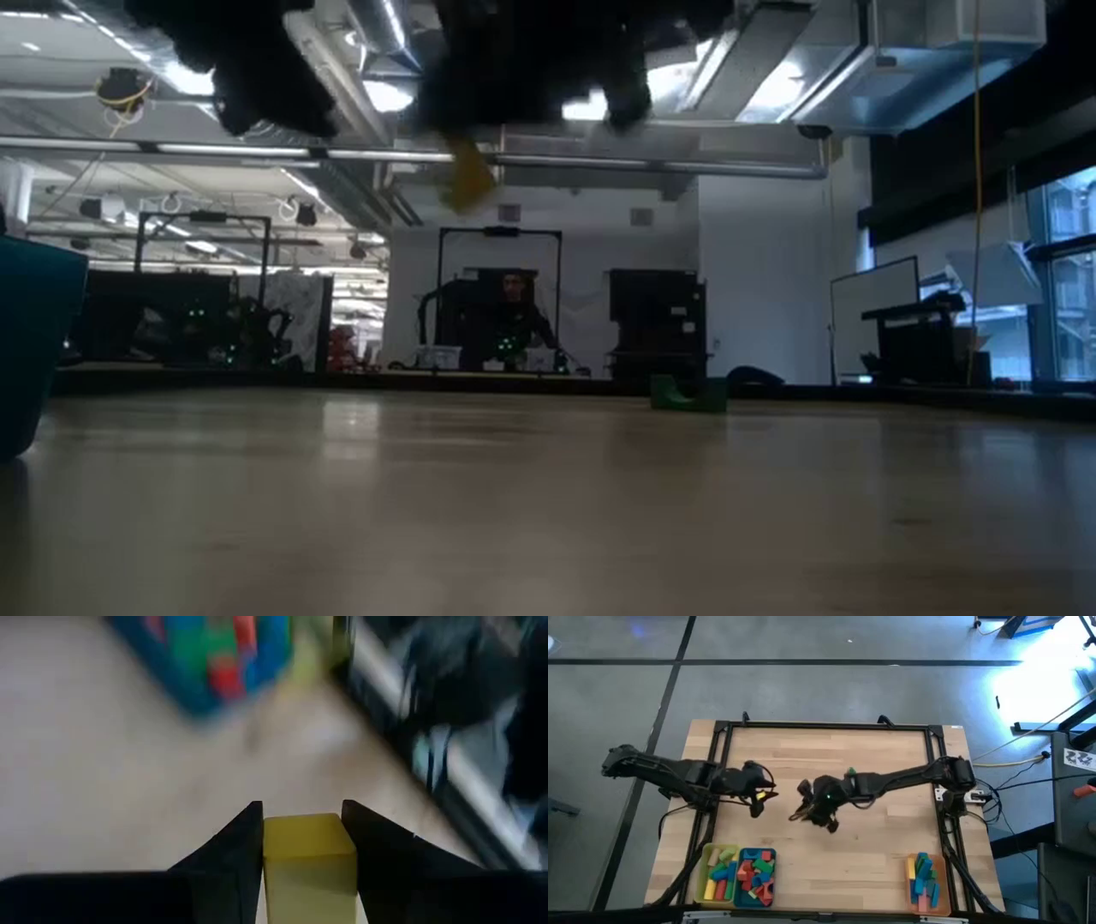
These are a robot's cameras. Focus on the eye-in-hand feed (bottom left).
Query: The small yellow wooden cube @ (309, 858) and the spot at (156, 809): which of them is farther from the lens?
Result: spot at (156, 809)
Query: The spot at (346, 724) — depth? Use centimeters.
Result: 39.9
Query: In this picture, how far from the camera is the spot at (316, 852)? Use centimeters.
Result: 8.5
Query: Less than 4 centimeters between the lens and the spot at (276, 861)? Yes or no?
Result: No.
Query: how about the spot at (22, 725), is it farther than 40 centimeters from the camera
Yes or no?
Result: No.
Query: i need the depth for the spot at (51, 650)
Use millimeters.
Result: 235
